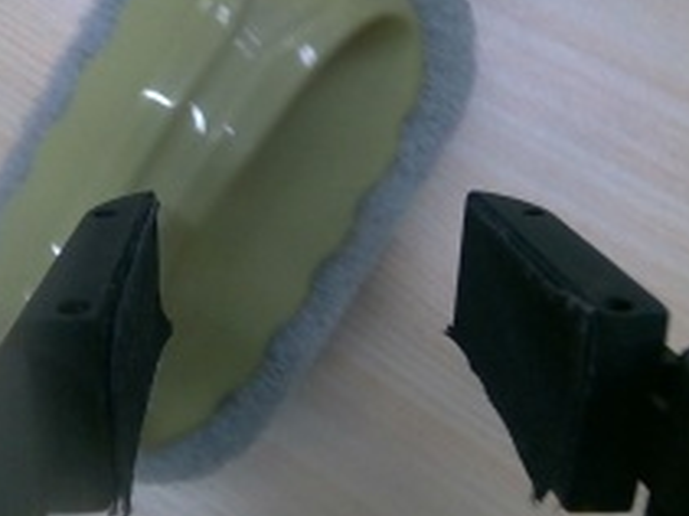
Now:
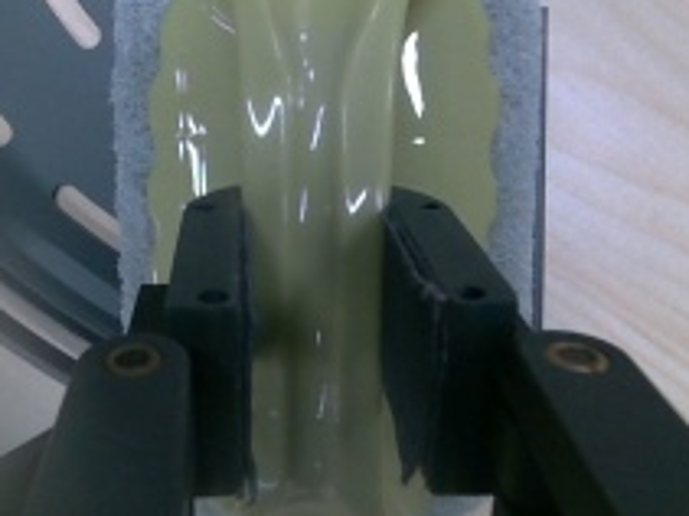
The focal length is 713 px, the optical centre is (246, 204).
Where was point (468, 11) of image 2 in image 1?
moved
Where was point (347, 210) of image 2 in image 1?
moved
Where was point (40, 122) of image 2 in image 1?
out of view
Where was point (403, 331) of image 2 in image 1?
on the gripper
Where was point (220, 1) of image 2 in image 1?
moved
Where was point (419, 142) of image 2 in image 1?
moved
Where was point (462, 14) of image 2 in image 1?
moved
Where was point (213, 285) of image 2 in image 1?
on the gripper
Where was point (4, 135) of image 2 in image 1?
out of view
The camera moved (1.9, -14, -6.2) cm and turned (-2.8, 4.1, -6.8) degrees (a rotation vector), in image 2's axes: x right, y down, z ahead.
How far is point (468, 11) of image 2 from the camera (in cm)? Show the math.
Same point in image 1: it moved, so can't triangulate
Estimated depth ≈ 13.6 cm
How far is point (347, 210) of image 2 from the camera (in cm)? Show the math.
Same point in image 1: it moved, so can't triangulate
Estimated depth ≈ 9.7 cm
